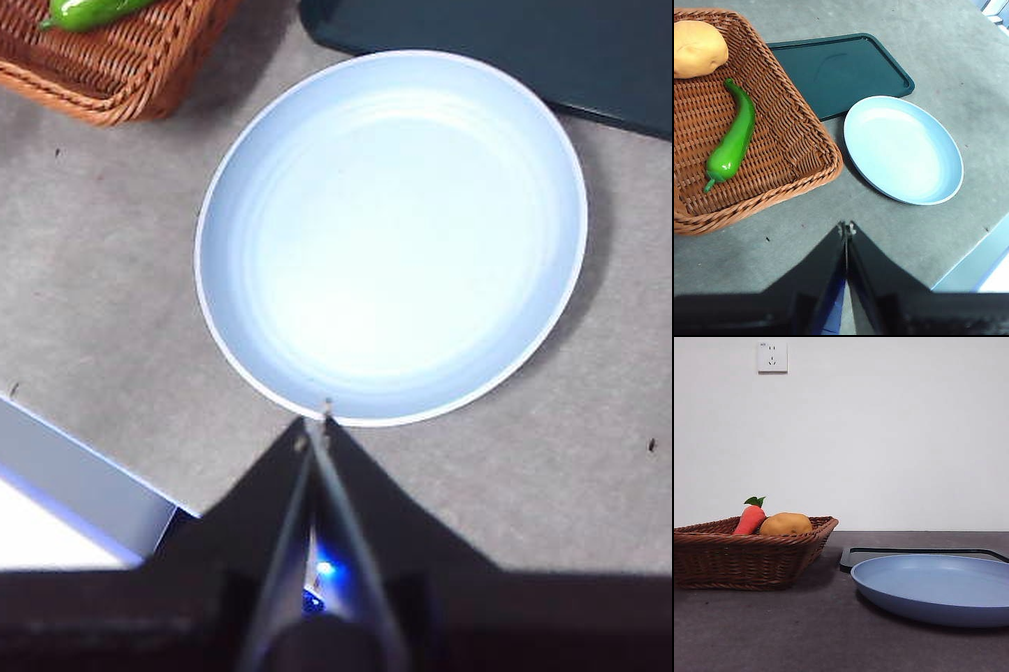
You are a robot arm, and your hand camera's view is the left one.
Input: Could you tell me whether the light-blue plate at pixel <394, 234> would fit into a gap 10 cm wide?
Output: No.
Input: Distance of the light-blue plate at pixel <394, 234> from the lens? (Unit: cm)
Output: 37.0 cm.
